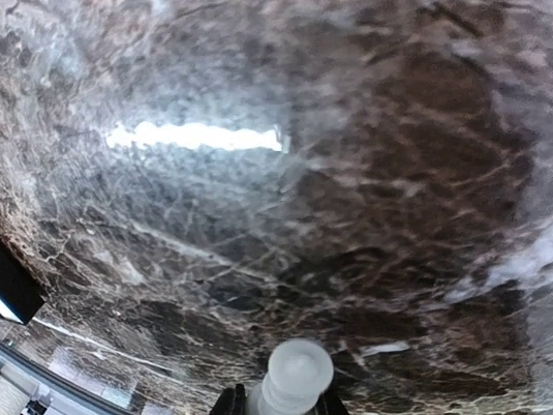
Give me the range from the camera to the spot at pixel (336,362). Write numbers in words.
seventy-eight millimetres
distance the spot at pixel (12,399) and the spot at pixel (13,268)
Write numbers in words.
eight hundred twenty-four millimetres
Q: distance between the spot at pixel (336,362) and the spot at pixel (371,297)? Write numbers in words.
twenty-eight millimetres
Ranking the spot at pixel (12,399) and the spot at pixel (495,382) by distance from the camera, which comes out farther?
the spot at pixel (12,399)
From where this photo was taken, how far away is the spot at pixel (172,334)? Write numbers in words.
ninety-two millimetres
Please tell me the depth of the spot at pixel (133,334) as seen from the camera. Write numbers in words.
one hundred two millimetres
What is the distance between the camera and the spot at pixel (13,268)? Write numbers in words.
ninety-eight millimetres
